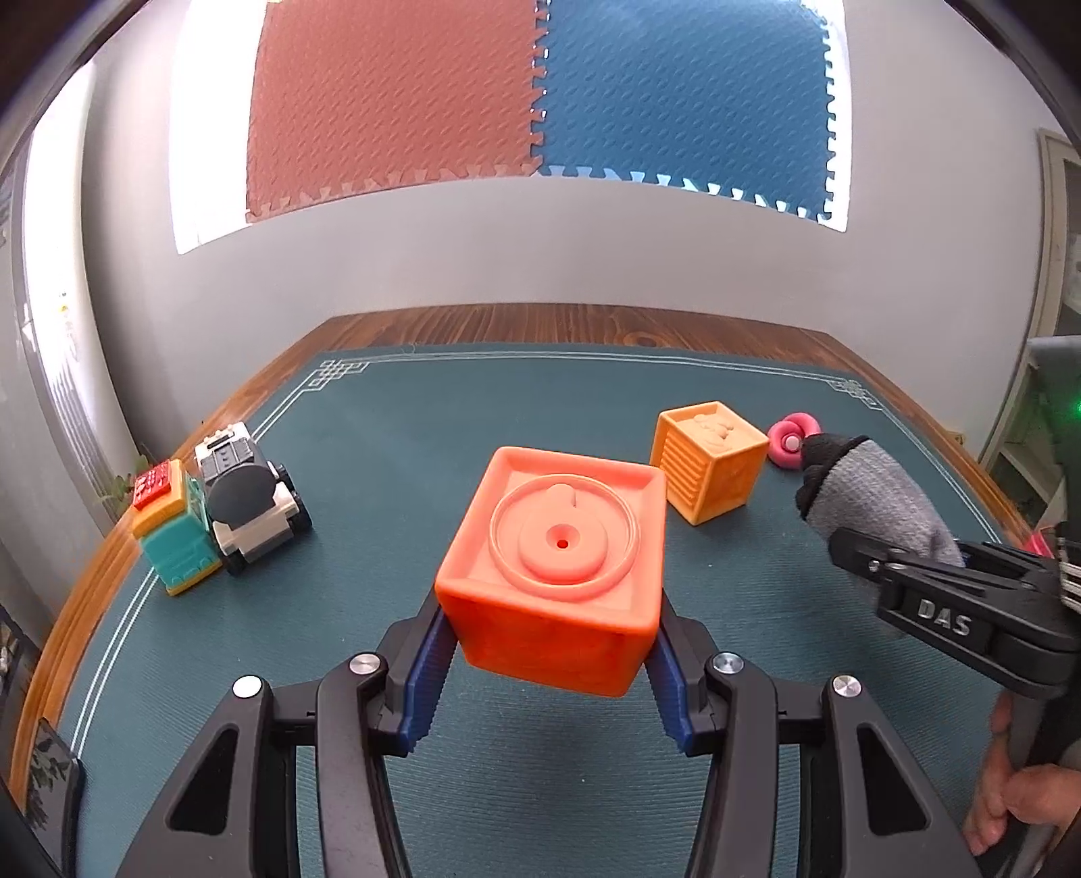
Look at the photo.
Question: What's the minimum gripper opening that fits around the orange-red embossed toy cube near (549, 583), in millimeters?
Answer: 51 mm

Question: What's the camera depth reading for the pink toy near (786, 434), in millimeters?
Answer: 309 mm

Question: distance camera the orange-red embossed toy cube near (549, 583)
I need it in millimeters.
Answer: 93 mm

